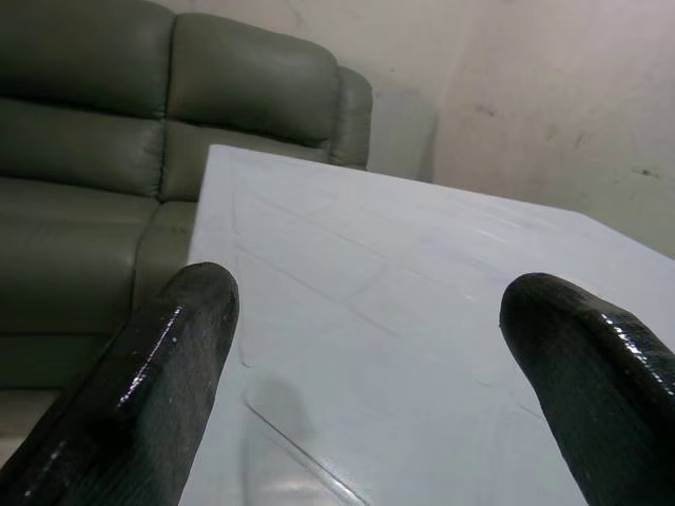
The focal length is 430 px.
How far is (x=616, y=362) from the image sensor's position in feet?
0.218

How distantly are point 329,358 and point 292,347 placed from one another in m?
0.020

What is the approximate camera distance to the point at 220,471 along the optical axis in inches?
5.77

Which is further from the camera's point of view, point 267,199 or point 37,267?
point 37,267

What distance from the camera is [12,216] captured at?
0.882m

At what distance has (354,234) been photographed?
435 millimetres

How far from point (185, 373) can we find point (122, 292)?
35.03 inches

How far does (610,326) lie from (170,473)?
75 millimetres

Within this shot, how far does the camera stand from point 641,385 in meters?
0.062

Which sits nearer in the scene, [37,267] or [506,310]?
[506,310]

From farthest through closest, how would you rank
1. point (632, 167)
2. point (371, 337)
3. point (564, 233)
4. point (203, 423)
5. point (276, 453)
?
1. point (632, 167)
2. point (564, 233)
3. point (371, 337)
4. point (276, 453)
5. point (203, 423)

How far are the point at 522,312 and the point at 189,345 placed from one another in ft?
0.226

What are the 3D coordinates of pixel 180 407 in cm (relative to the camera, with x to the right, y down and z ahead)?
(-2.7, 2.5, 7.0)

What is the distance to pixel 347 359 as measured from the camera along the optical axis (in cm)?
22.7

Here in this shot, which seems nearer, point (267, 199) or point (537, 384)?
point (537, 384)

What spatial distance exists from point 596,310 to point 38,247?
3.235 ft

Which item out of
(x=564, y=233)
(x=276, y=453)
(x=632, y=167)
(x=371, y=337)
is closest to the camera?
(x=276, y=453)

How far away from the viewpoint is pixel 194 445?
7.7 cm

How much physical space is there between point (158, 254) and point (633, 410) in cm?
92.6

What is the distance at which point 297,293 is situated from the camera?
0.283 m

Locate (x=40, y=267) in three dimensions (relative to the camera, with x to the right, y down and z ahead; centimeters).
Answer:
(-58.4, 3.0, 81.8)

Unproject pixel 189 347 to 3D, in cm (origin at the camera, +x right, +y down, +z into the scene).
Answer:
(-2.6, 1.6, 7.2)

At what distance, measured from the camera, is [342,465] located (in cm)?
16.3
